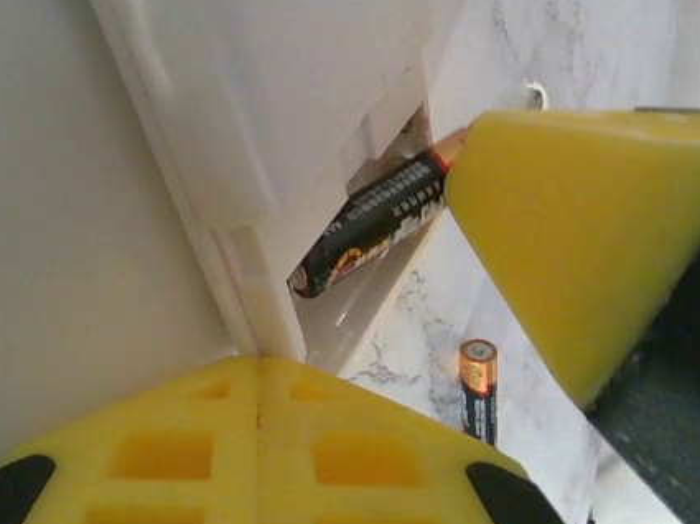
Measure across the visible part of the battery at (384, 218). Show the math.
True span ≈ 1.1 cm
Edges: (364, 187), (399, 241)
Span in pixels = √((399 − 364)² + (241 − 187)²) = 64 px
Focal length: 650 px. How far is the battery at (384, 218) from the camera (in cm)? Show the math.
Depth = focal length × true span ÷ span in pixels = 650 × 1.1 ÷ 64 = 11.2 cm
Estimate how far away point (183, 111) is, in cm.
6.5
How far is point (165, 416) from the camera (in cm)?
7.2
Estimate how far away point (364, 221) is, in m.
0.098
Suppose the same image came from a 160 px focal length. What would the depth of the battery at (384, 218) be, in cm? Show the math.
Depth = focal length × true span ÷ span in pixels = 160 × 1.1 ÷ 64 = 2.8 cm
